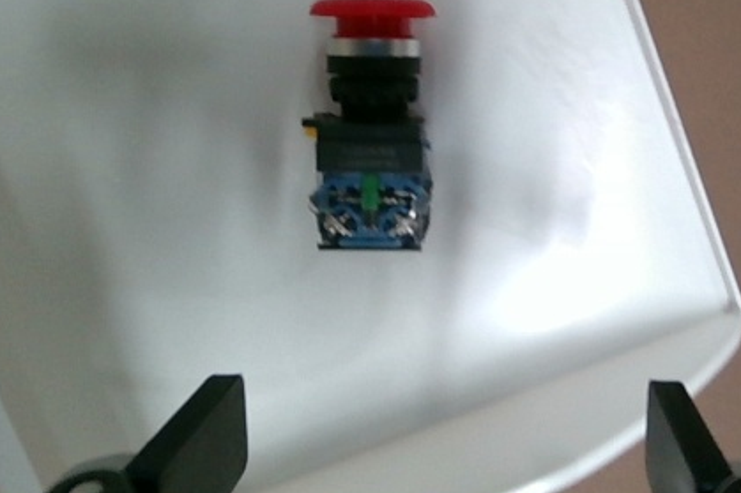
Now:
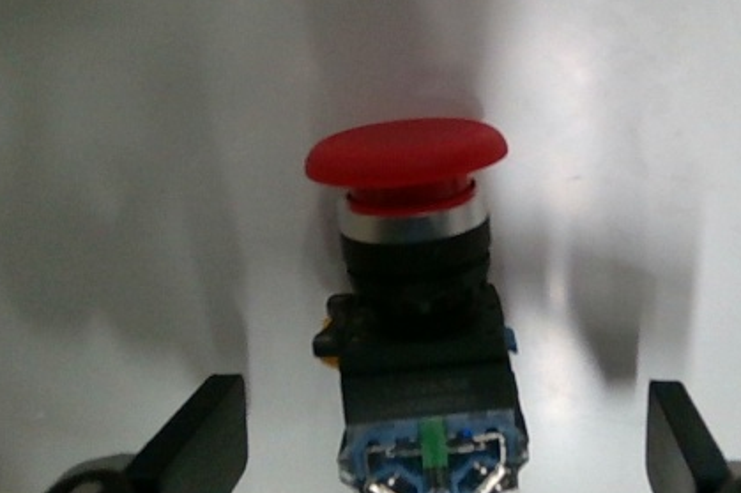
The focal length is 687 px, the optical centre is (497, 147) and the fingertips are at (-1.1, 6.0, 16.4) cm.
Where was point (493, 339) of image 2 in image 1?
[414, 129]
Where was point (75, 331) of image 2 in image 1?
[165, 108]
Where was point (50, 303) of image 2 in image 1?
[153, 88]
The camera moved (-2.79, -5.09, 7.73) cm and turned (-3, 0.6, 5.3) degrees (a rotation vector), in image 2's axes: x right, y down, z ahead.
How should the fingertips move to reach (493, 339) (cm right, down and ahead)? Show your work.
Same point in image 1: (414, 129)
Lens distortion: small
With the camera's turn undone = (414, 129) rotated by (3, -0.6, -5.3) degrees = (404, 101)
Shift in y = 101 - 339 = -238 px
Pixels from centre = 101 - 147 = -46 px
Depth = (focal length × move down - pixels from centre × move ahead) / shift = (687 × (-5.09) - (-46) × 7.73) / (-238) = (-3496.83 - (-355.58)) / (-238) = -3141.25 / (-238) = 13.2 cm
Right of the camera = (x - centre x) × depth / focal length = (493 - 497) × 13.2 / 687 = -0.1 cm
Down from the camera = (y - centre y) × depth / focal length = (339 - 147) × 13.2 / 687 = 3.7 cm
From the fingertips = (right, down, depth) - fingertips = (-0.1, 3.7, 13.2) - (-1.1, 6.0, 16.4) = (1.0, -2.3, -3.2) cm
Between the fingers? no
